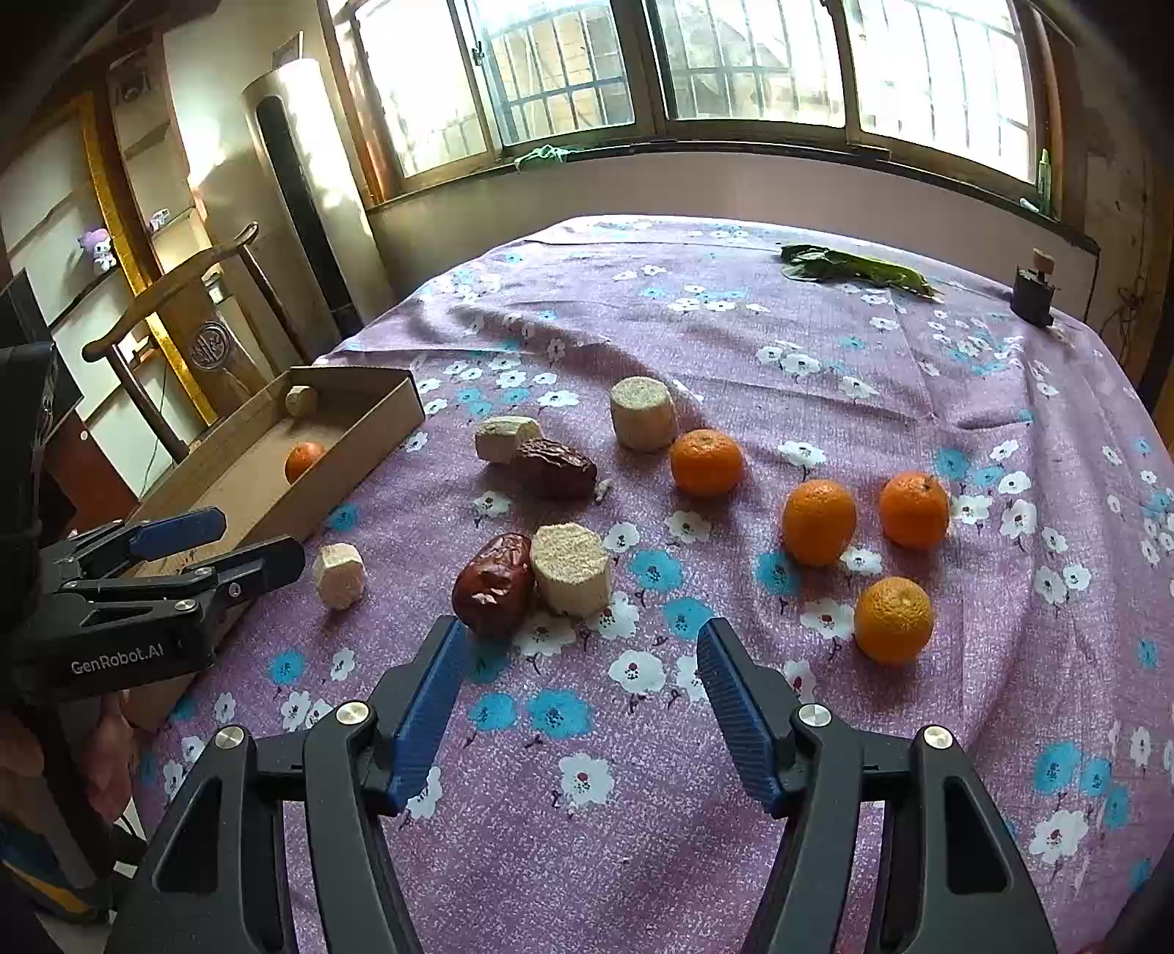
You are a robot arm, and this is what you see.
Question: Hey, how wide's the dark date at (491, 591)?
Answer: About 3.0 cm, judging by the image.

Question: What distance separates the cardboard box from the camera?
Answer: About 28.4 cm.

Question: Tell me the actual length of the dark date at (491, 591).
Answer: Roughly 4.6 cm at its longest.

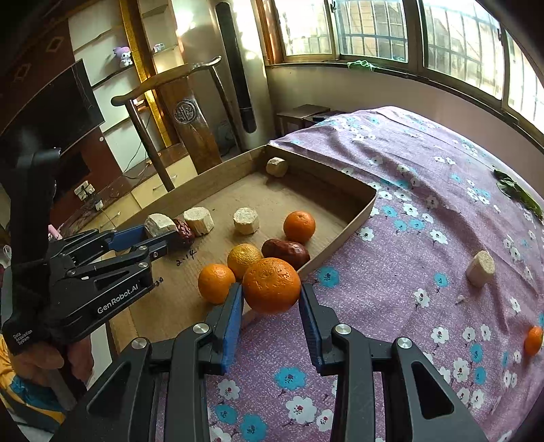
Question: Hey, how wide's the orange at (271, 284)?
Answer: About 3.2 cm, judging by the image.

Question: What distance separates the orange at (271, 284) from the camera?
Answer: About 10.8 cm.

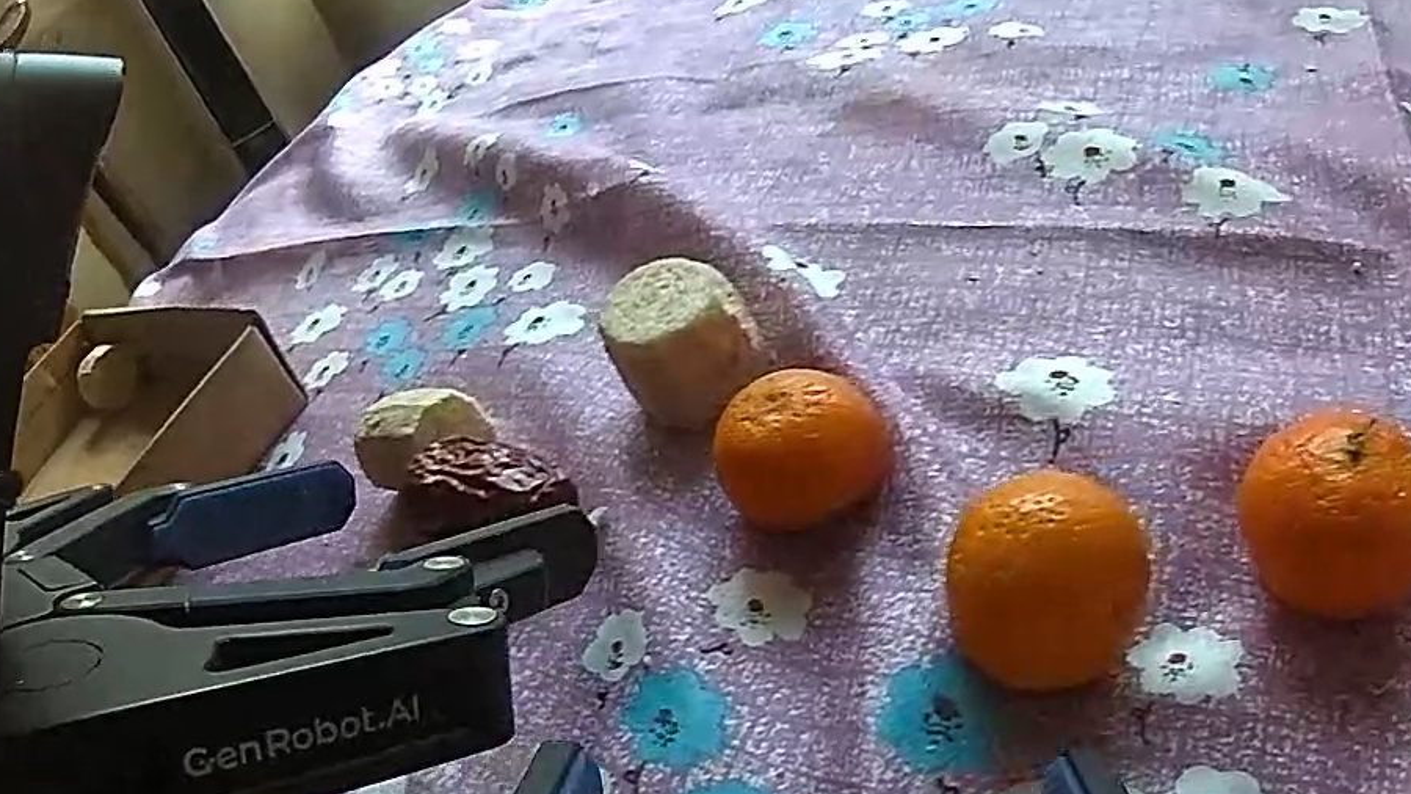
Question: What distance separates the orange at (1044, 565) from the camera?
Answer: About 14.6 cm.

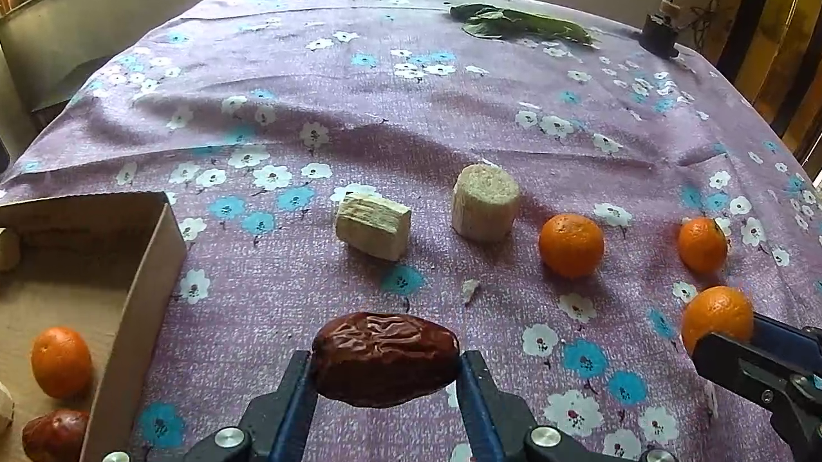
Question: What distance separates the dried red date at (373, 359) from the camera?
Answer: About 10.2 cm.

